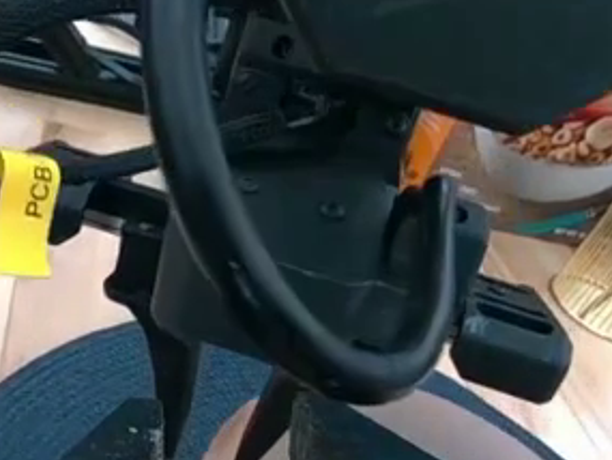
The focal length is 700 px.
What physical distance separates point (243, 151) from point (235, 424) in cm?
14.3

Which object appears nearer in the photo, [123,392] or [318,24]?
[318,24]

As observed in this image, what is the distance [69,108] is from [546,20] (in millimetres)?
476

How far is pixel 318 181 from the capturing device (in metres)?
0.173

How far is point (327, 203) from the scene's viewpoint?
0.168 metres

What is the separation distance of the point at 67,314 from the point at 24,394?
66 mm

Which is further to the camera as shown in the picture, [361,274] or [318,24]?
[361,274]

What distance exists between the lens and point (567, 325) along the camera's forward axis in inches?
21.58

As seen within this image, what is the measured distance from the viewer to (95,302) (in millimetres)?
374

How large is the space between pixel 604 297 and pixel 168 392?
16.04 inches

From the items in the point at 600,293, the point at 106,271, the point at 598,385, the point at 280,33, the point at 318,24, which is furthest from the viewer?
the point at 600,293

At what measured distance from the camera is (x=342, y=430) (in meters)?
0.088

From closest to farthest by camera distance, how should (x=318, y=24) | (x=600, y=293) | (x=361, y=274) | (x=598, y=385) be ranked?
(x=318, y=24)
(x=361, y=274)
(x=598, y=385)
(x=600, y=293)

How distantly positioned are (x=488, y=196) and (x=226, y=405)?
1.138ft

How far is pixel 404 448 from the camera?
8.4 cm

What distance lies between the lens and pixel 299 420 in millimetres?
99

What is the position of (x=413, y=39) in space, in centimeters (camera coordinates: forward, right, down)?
(13.2, 1.8, -3.3)

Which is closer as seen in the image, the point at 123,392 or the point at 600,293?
the point at 123,392

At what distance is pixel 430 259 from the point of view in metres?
0.152

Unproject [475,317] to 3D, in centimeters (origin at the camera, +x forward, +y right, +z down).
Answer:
(21.9, 4.9, 2.6)

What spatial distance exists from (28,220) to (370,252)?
0.264ft

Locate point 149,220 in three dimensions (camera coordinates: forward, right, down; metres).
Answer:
(0.228, -0.052, -0.003)

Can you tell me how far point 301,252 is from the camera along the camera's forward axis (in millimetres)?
160
